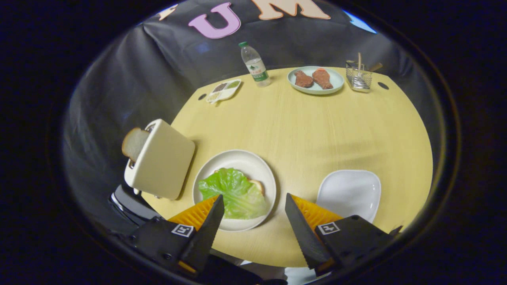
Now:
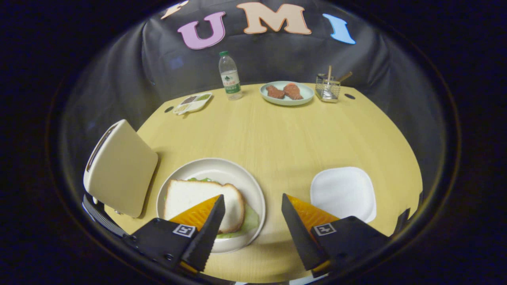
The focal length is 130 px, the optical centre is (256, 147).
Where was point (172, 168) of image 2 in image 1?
[207, 155]
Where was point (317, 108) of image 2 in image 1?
[347, 98]
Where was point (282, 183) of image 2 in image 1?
[300, 175]
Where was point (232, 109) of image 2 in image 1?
[261, 98]
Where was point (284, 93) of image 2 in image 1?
[313, 80]
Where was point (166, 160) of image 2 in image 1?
[202, 148]
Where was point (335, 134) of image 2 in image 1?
[360, 130]
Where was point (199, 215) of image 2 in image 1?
on the gripper
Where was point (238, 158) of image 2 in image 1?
[263, 149]
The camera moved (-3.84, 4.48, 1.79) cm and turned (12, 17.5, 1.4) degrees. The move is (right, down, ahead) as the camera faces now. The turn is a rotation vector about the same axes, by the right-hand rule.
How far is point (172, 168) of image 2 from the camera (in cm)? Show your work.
Match in image 1: (207, 155)
Lens distortion: too large to triangulate
Depth by eye ≈ 28.0 cm
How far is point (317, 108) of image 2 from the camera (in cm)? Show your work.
Match in image 1: (347, 98)
Lens distortion: too large to triangulate
Depth by eye ≈ 39.6 cm
